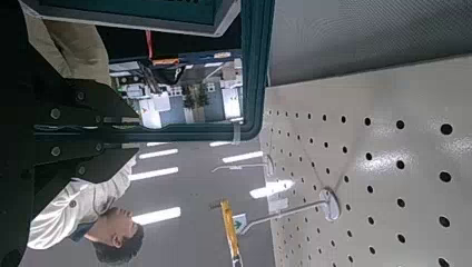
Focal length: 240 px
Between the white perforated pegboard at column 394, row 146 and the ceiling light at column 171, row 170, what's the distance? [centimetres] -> 431.6 centimeters
